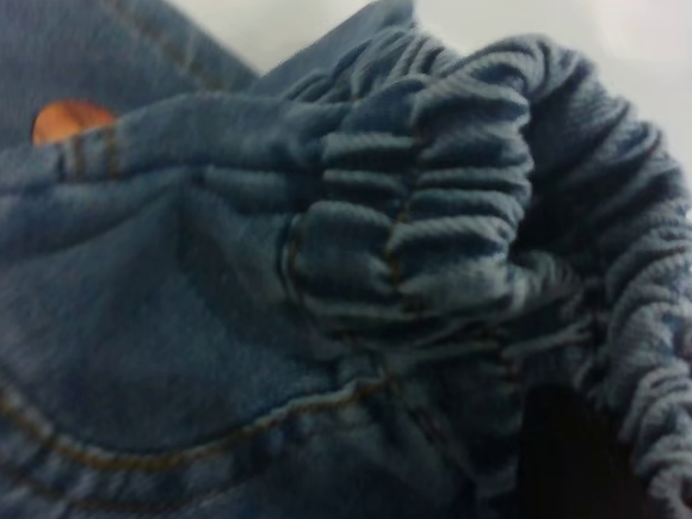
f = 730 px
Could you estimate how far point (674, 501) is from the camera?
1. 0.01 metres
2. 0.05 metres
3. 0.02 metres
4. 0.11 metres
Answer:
4
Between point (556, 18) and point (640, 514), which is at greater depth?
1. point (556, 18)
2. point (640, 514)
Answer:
1
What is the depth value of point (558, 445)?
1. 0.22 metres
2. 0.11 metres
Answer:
2
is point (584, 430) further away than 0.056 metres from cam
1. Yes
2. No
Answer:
1
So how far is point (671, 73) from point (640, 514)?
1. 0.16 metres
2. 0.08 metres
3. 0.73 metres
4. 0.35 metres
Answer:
4
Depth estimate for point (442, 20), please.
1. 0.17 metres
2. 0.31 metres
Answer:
2
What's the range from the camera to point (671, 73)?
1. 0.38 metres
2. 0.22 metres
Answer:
1
